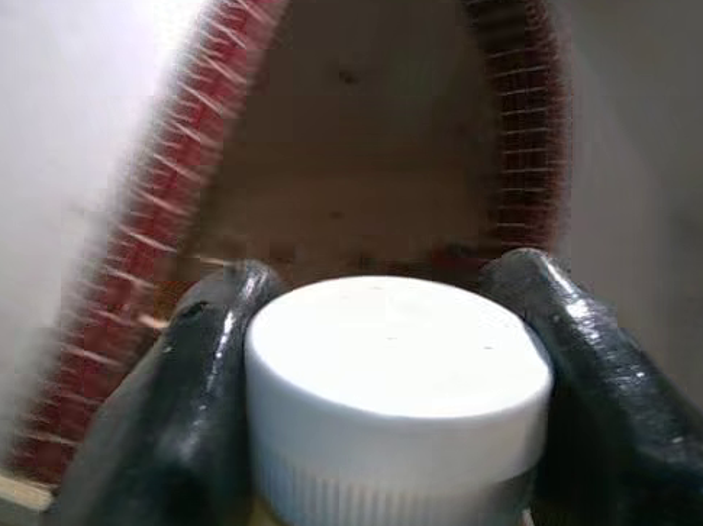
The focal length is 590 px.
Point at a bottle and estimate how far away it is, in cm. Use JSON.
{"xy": [399, 389], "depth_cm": 6.2}
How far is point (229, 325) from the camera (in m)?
0.075
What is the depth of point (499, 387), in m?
0.063
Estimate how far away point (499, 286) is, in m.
0.087
